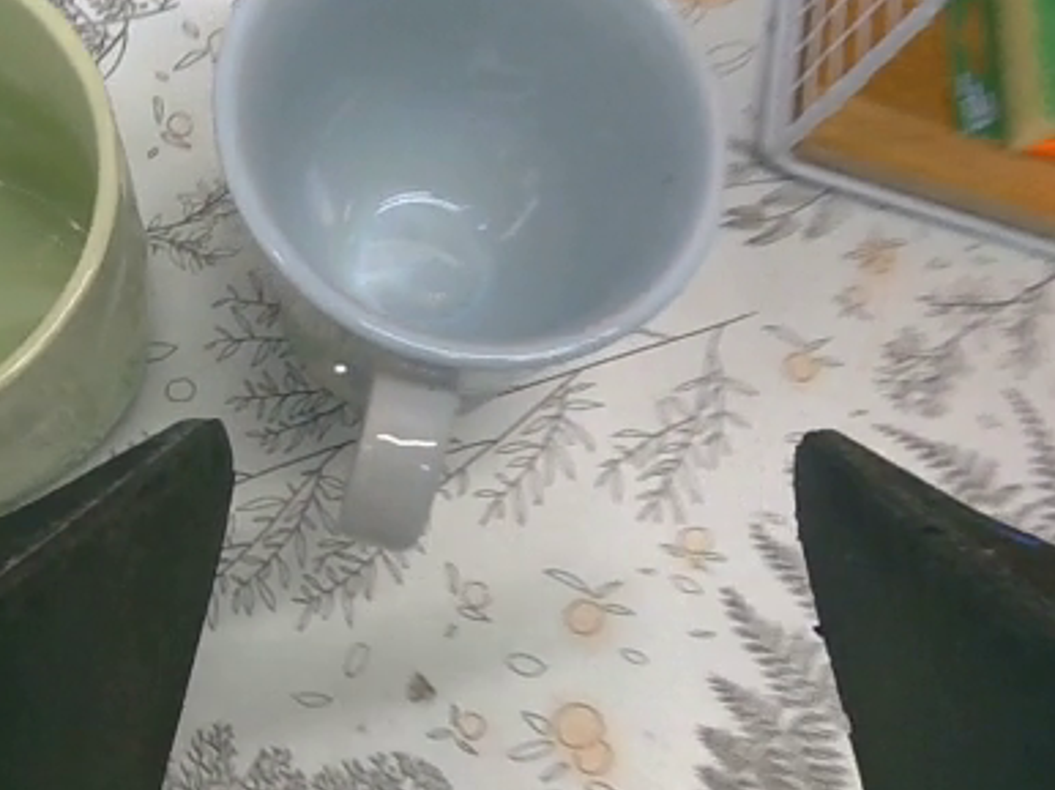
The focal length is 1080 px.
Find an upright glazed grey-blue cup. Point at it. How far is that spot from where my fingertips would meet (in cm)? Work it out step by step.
Where the fingertips would meet: at (510, 454), depth ≈ 14.9 cm
Upright glazed grey-blue cup: at (466, 124), depth ≈ 22.1 cm
Ahead = object depth - fingertip depth = 22.1 - 14.9 = 7.2 cm
Right of the fingertips ≈ -1.0 cm
Down from the fingertips ≈ -5.9 cm
Total distance = √(ahead² + right² + down²) = √(7.2² + (-1.0)² + (-5.9)²) = 9.4 cm
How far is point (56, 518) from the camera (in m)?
0.105
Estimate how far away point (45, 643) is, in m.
0.095
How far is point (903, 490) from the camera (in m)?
0.115
